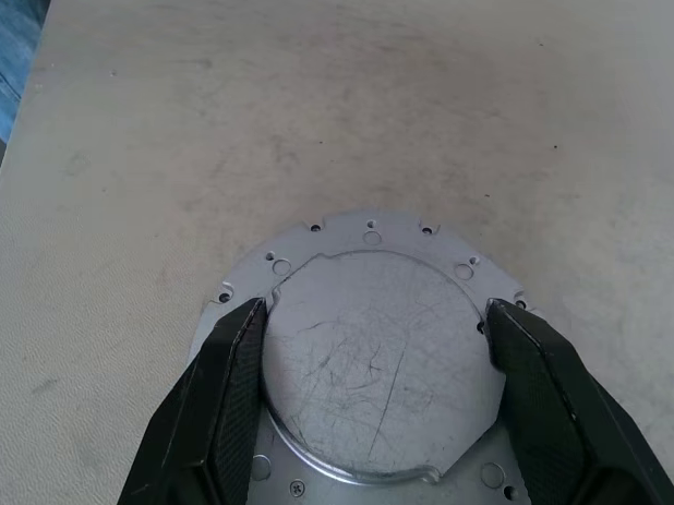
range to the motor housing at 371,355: 0.095 m
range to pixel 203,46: 0.213 m
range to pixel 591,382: 0.073 m
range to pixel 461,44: 0.219 m
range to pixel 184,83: 0.199 m
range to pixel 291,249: 0.115 m
